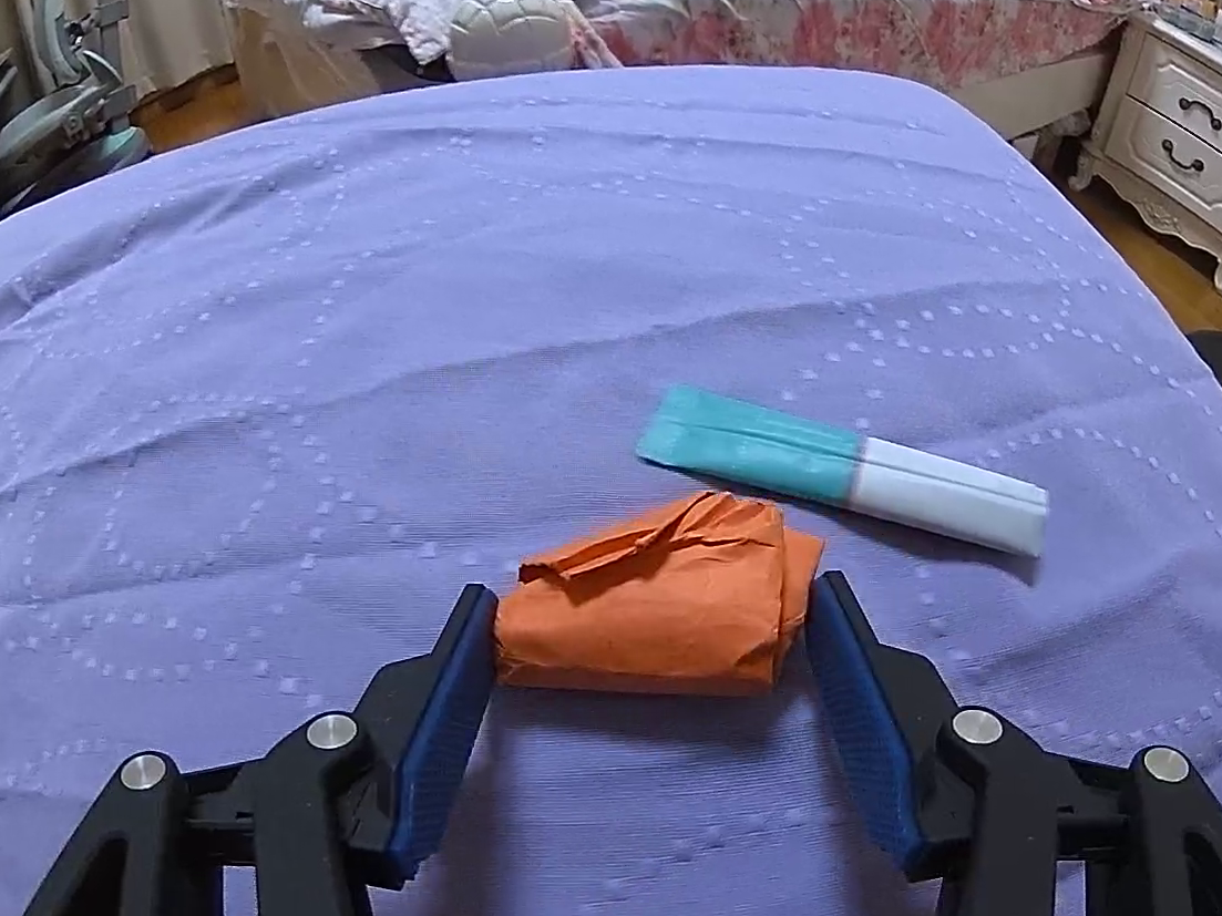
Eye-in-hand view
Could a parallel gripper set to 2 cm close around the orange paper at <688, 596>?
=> No.
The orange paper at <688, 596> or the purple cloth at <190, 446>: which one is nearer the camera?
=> orange paper
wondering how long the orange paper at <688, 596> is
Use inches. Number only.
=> 2.0
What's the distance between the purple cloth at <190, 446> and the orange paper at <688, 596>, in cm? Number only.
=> 14.6
